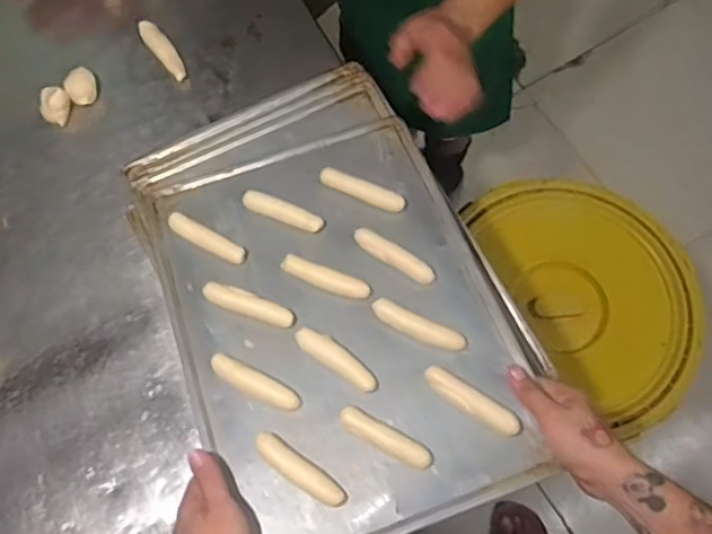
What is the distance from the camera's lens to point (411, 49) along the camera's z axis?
0.71 metres

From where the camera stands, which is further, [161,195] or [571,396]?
[161,195]

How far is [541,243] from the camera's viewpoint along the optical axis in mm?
1099

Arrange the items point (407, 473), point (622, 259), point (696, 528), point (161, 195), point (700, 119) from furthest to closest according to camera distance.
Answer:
point (700, 119) > point (622, 259) > point (161, 195) > point (407, 473) > point (696, 528)

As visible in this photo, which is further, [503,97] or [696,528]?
[503,97]

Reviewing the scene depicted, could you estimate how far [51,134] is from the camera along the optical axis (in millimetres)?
839

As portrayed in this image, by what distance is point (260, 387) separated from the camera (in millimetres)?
653

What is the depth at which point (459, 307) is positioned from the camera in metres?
0.70

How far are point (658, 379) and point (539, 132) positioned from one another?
90.3 centimetres

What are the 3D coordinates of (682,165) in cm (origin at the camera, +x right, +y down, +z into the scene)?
(80.7, -25.2, 163.5)

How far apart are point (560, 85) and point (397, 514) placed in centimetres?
140.3

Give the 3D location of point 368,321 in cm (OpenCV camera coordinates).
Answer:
(1.3, 5.6, 68.6)

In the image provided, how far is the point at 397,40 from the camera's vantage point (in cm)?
72.3

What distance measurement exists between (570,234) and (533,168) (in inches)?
28.36

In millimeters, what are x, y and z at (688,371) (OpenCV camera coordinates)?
(519, 163, 1031)

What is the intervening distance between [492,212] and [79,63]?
26.27 inches

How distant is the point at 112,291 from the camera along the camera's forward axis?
784 millimetres

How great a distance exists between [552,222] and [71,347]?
2.498 feet

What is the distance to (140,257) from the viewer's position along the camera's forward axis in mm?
791

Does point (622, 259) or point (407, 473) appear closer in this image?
point (407, 473)

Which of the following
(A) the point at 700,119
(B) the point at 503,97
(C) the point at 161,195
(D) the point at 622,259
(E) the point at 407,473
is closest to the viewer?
(E) the point at 407,473

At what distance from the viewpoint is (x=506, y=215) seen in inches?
43.39

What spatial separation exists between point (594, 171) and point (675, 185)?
7.68 inches
